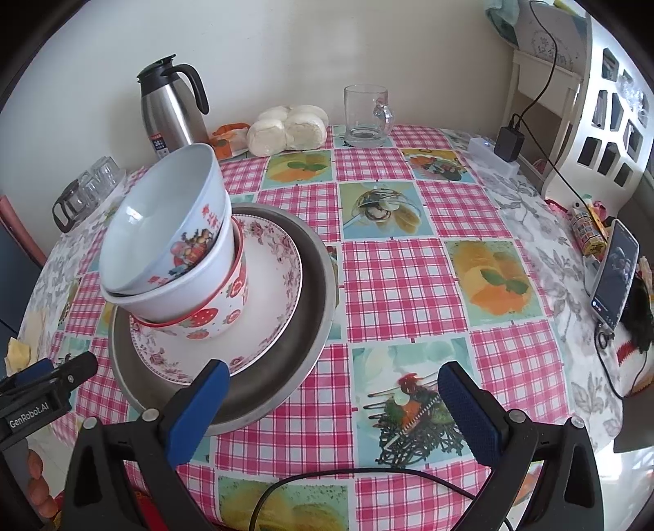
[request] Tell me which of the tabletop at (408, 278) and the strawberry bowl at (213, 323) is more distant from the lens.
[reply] The tabletop is further.
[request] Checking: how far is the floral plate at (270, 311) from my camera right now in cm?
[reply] Around 21.7 centimeters.
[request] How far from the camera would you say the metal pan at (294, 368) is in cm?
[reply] It's 16.9 centimeters away.
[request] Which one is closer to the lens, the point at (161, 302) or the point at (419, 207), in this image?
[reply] It's the point at (161, 302).
